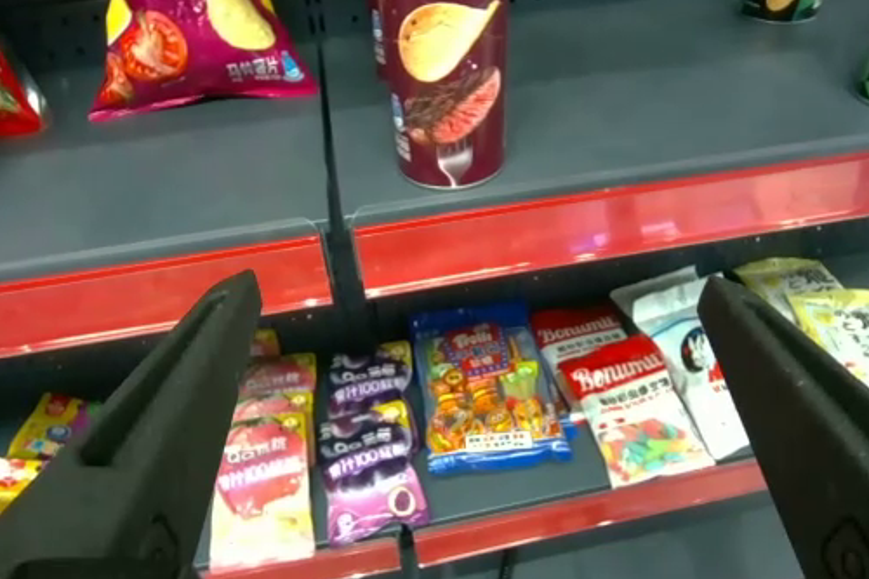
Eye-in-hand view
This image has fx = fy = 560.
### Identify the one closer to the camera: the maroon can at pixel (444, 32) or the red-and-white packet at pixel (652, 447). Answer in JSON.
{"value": "maroon can"}

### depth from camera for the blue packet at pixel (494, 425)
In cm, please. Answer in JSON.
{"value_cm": 65.3}

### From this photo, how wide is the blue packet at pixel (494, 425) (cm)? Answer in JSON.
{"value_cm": 15.4}

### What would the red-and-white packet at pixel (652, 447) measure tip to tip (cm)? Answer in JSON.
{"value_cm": 16.4}

